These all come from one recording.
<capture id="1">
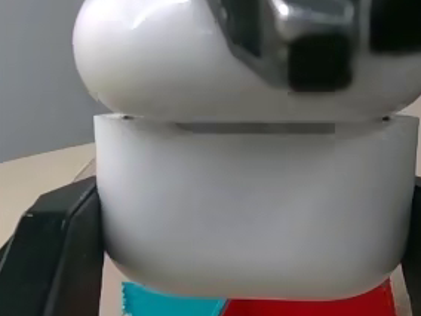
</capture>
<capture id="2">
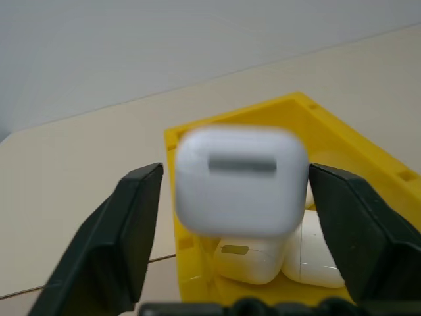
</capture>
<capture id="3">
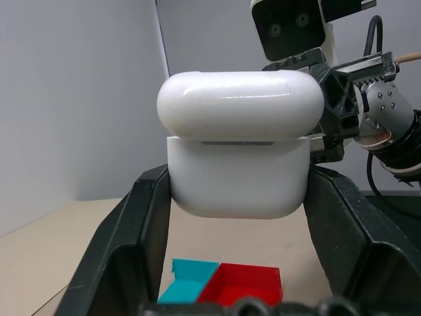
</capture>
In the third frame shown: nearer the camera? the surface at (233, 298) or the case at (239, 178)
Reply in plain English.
When the surface at (233, 298) and the case at (239, 178) are compared by distance to the camera, the closer is the case at (239, 178).
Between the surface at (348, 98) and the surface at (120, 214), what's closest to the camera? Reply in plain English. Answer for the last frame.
Comparing how far the surface at (348, 98) and the surface at (120, 214) are from the camera, the nearer is the surface at (120, 214).
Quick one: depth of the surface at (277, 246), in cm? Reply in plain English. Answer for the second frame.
From the lens, the surface at (277, 246) is about 15 cm away.
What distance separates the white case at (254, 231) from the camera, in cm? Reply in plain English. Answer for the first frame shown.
The z-distance from the camera to the white case at (254, 231) is 9 cm.
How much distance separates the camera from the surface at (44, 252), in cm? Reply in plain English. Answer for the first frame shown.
The distance between the lens and the surface at (44, 252) is 7 cm.
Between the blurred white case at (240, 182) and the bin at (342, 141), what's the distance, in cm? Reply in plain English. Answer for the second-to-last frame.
From the blurred white case at (240, 182) to the bin at (342, 141) it is 9 cm.
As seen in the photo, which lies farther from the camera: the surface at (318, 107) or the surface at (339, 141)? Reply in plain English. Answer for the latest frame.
Between the surface at (318, 107) and the surface at (339, 141), the more distant from the lens is the surface at (339, 141).
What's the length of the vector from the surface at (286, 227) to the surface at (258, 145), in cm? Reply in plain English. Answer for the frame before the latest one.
Measured in 3D, the distance from the surface at (286, 227) to the surface at (258, 145) is 3 cm.
